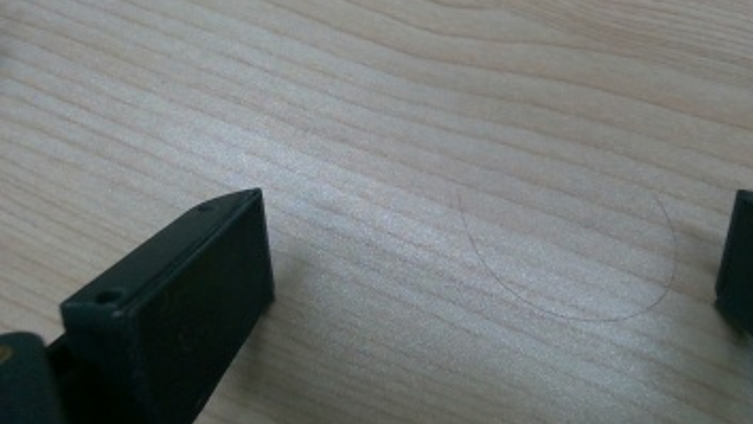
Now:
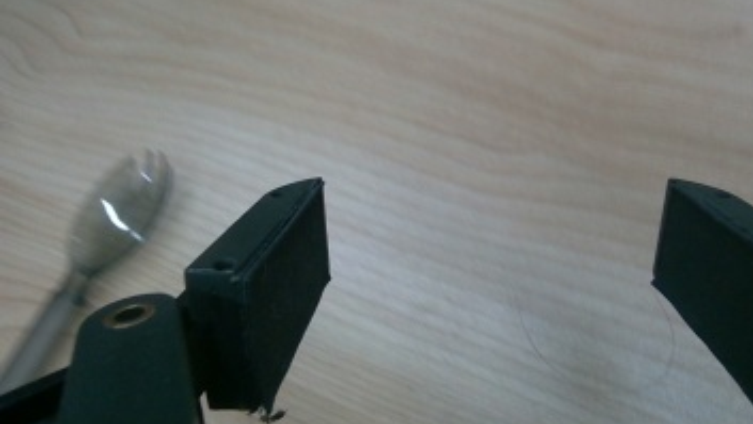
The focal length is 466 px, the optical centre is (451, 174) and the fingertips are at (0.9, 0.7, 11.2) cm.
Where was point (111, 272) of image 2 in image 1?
out of view
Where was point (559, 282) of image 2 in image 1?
[520, 175]
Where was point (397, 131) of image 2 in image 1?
out of view
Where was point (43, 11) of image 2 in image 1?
out of view
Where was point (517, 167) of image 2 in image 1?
[471, 27]
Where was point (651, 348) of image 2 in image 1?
[642, 264]
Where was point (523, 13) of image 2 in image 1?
out of view
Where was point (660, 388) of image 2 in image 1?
[650, 317]
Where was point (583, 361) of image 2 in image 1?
[546, 279]
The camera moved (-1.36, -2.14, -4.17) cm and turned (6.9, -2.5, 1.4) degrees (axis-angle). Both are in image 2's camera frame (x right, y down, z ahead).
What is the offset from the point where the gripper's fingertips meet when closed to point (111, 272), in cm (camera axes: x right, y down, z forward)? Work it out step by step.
Match in image 1: out of view, so can't triangulate
Estimated depth ≈ 15.6 cm
Right of the camera = (x - centre x) × depth / focal length = (111 - 451) × 15.6 / 466 = -11.4 cm
Down from the camera = (y - centre y) × depth / focal length = (272 - 174) × 15.6 / 466 = 3.3 cm
From the fingertips = (right, down, depth) - fingertips = (-11.4, 3.3, 15.6) - (0.9, 0.7, 11.2) = (-12.3, 2.6, 4.4) cm
If I closed now, would that point be between the fingertips? no
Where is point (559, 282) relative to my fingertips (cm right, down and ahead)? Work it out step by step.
Match in image 1: (520, 175)
Lens distortion: small
Corrected for the turn = (520, 175) rotated by (-6.9, 2.5, -1.4) degrees = (542, 230)
Parallax in y = 230 - 282 = -52 px
Pixels from centre = 230 - 174 = 56 px
Depth = (focal length × move down - pixels from centre × move ahead) / parallax = (466 × (-2.14) - 56 × (-4.17)) / (-52) = (-997.24 - (-233.52)) / (-52) = -763.72 / (-52) = 14.7 cm
Right of the camera = (x - centre x) × depth / focal length = (559 - 451) × 14.7 / 466 = 3.4 cm
Down from the camera = (y - centre y) × depth / focal length = (282 - 174) × 14.7 / 466 = 3.4 cm
From the fingertips = (right, down, depth) - fingertips = (3.4, 3.4, 14.7) - (0.9, 0.7, 11.2) = (2.5, 2.7, 3.5) cm
If I closed now, would that point be between the fingertips? no
